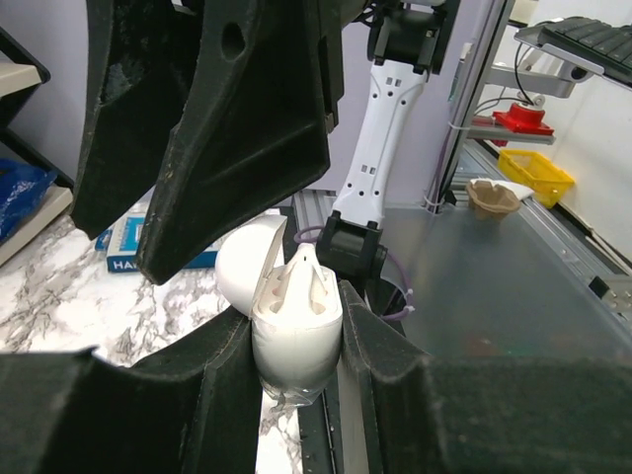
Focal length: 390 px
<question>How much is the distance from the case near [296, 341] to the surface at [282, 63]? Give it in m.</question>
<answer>0.088 m.</answer>
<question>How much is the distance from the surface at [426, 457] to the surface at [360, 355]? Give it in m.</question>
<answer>0.040 m.</answer>
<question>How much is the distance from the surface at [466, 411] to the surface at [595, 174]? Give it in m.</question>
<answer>2.969 m.</answer>
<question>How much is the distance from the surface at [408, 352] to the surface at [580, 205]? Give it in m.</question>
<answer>2.986 m.</answer>
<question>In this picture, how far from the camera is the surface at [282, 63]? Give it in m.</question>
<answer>0.125 m.</answer>
